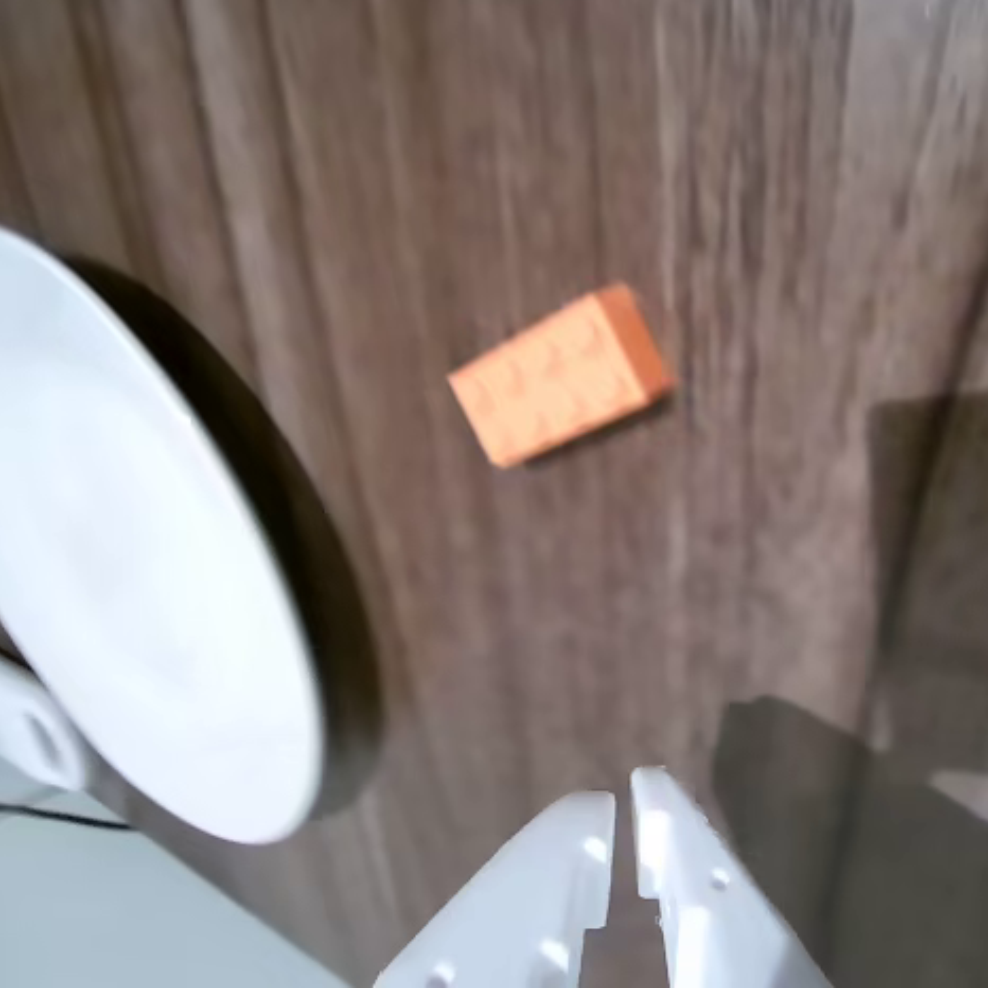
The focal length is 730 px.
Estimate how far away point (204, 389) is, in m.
0.191
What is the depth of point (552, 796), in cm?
17.0
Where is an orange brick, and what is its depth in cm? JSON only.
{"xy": [586, 363], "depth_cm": 11.1}
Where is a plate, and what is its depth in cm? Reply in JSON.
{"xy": [107, 531], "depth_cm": 24.2}
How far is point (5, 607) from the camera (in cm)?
29.5
